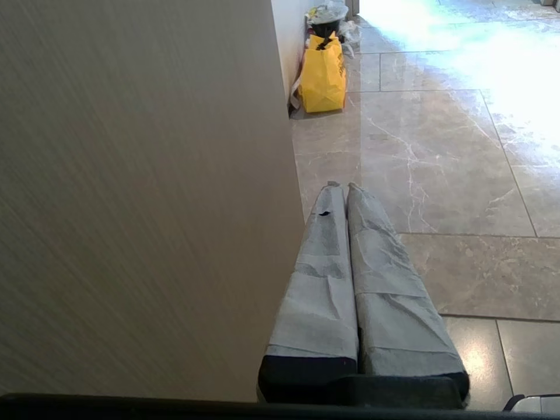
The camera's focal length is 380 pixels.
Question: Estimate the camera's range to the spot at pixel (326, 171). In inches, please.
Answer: about 49.9in

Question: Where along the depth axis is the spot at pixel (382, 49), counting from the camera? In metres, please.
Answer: about 1.937m

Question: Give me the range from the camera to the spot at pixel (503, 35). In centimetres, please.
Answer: about 188.6cm

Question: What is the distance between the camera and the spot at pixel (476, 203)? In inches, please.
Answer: about 42.0in

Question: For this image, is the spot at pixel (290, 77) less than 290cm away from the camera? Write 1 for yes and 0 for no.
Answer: 1

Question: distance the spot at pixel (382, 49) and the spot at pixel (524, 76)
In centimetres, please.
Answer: about 68.7cm

